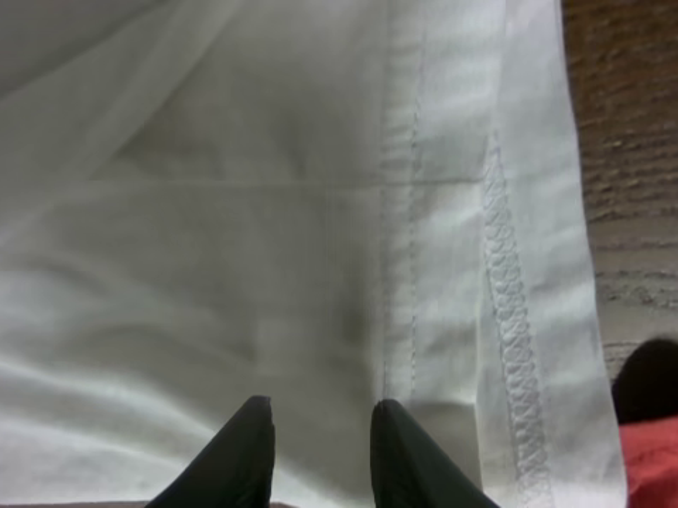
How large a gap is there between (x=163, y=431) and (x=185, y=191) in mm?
74

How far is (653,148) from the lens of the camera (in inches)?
3.50

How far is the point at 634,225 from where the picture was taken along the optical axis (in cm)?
9.3

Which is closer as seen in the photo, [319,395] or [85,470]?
[319,395]

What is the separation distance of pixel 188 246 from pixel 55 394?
7.3 centimetres

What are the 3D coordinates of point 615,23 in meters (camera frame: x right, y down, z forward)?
(0.050, -0.042, 0.084)

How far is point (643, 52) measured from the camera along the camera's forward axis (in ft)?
0.278

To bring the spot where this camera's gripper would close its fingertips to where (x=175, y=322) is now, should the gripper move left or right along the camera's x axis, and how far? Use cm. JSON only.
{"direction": "left", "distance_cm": 3.9}

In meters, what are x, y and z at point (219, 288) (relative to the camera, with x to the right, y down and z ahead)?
(-0.030, 0.009, 0.114)

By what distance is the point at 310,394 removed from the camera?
11.7 cm

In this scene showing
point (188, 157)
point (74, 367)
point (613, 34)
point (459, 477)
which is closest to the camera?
point (459, 477)

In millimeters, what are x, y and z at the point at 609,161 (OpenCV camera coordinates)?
(53, -18, 91)

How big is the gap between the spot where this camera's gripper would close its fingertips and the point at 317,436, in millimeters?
30

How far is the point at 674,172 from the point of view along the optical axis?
0.089 metres

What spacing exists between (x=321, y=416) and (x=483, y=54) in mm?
92

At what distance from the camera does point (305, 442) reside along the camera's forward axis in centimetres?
12.3

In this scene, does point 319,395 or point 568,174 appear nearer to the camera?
point 568,174

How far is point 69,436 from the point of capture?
0.145m

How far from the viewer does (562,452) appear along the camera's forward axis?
0.108 m

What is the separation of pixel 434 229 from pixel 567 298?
0.103ft

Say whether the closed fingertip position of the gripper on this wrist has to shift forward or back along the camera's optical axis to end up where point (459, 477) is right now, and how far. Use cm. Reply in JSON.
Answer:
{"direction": "back", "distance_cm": 3.2}

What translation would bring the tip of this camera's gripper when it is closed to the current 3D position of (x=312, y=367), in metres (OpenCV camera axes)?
(-0.003, -0.006, 0.020)

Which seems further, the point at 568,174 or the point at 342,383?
the point at 342,383

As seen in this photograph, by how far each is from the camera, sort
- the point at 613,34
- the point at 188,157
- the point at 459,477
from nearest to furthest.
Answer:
the point at 459,477, the point at 613,34, the point at 188,157

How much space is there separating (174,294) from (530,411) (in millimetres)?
91

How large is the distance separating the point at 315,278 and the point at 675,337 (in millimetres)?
78

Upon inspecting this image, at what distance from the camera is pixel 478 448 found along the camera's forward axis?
11.2cm
